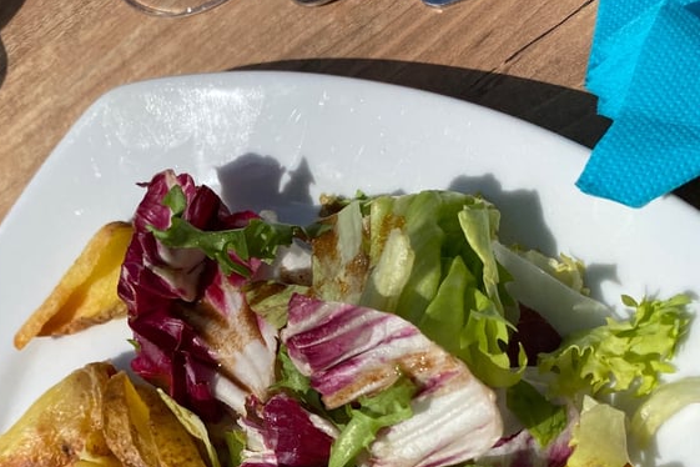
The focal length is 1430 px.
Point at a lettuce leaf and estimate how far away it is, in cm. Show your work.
Pixel: (622, 350)
Endpoints: (552, 383), (690, 317)
Span in pixels = √((690 - 552)² + (383 - 317)²) = 153 px
True span ≈ 4.6 cm
Depth = focal length · true span / span in pixels = 1430 · 4.6 / 153 = 43.0 cm
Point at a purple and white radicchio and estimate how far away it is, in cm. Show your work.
Pixel: (194, 307)
Endpoints: (156, 175), (221, 417)
Span in pixels = √((221 - 156)² + (417 - 175)²) = 251 px
True span ≈ 8.5 cm
Depth = focal length · true span / span in pixels = 1430 · 8.5 / 251 = 48.4 cm
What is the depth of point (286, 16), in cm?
53.0
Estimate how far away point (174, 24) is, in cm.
55.4
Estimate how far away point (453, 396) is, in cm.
42.0
